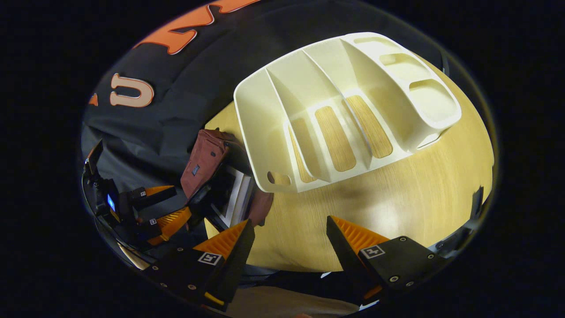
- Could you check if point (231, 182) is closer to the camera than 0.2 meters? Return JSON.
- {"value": false}
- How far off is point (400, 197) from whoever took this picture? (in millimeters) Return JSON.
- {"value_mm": 199}
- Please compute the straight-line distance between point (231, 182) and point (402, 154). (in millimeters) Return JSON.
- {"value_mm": 404}
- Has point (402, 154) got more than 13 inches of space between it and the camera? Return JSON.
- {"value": false}
